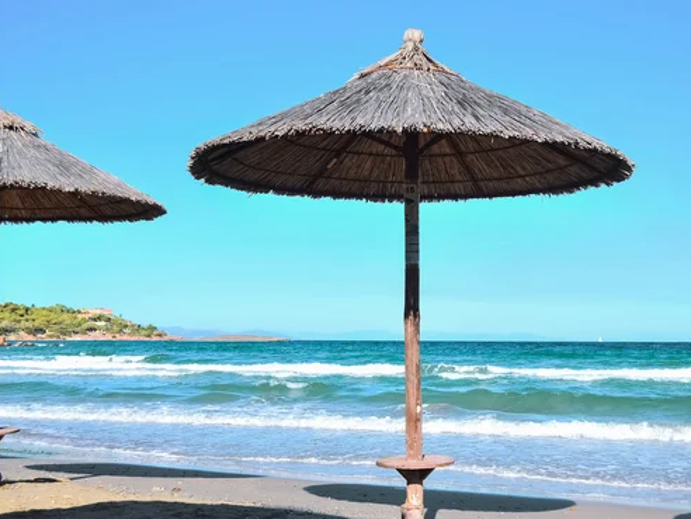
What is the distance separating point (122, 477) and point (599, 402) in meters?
11.4

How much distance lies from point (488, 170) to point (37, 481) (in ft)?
17.7

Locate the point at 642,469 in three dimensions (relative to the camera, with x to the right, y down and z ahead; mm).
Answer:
(3456, 2435, 9571)

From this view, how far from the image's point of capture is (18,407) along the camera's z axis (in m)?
17.1

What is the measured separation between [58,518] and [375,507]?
269 centimetres

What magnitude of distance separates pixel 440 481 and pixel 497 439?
355 centimetres

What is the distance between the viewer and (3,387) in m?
22.0

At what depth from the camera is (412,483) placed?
17.2 feet

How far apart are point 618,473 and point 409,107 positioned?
6277 mm

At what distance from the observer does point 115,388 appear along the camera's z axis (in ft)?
70.6

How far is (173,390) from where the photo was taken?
20.6 meters

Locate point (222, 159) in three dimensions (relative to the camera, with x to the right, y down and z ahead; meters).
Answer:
(-0.85, -0.69, 5.79)

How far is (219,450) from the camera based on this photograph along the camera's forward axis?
439 inches

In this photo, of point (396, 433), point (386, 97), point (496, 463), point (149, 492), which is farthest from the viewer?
point (396, 433)

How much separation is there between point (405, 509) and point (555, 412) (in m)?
11.5

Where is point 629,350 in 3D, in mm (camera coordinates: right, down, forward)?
(17802, 5714, 51512)

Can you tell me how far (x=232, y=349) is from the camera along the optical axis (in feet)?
191

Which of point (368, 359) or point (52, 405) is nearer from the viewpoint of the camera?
point (52, 405)

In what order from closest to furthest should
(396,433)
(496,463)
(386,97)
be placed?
(386,97) → (496,463) → (396,433)

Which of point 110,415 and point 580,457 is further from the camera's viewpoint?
point 110,415

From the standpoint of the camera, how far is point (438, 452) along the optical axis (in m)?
10.8

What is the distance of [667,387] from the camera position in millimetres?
21518

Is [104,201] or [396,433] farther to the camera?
[396,433]
